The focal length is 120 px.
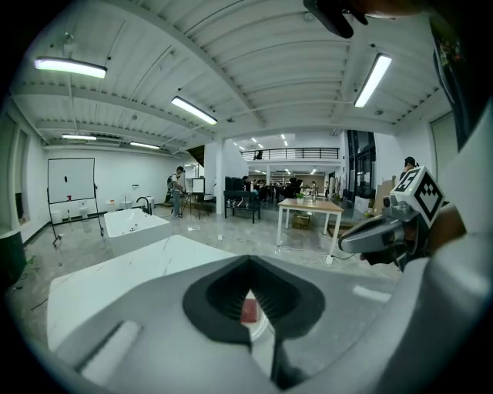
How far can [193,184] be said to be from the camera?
10.849 feet

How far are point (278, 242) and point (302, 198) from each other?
899mm

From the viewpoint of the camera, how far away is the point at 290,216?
10.353ft

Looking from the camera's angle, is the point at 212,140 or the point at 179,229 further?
the point at 212,140

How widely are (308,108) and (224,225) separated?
11.842 ft

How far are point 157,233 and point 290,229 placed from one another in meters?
2.688

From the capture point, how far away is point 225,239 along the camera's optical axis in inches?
86.56

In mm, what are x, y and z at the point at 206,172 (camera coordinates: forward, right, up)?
(4431, -1652, 1003)

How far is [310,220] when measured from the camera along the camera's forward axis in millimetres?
3014

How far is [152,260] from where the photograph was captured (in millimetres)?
380

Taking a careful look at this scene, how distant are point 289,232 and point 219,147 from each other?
3448 mm

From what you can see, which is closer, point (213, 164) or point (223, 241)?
point (223, 241)

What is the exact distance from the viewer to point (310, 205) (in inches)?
70.59

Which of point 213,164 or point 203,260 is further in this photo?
point 213,164

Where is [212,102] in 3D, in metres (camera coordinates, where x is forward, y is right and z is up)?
(2.167, -0.809, 2.189)

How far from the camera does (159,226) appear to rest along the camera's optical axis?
1247 millimetres

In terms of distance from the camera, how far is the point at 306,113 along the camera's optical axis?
2.365m
